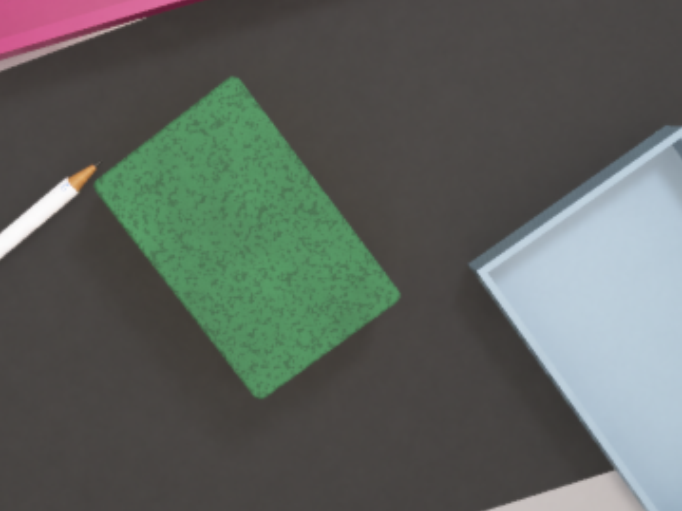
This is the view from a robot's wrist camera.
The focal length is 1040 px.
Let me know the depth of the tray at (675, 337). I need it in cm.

Somewhere near 45.0 cm.

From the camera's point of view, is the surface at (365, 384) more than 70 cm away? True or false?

false

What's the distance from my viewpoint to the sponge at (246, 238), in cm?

Roughly 40.0 cm from the viewpoint.

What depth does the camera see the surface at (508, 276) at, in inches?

It's 17.4 in away.

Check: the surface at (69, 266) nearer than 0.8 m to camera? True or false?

true

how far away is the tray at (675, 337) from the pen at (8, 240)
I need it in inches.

Around 11.0 in, point to point.

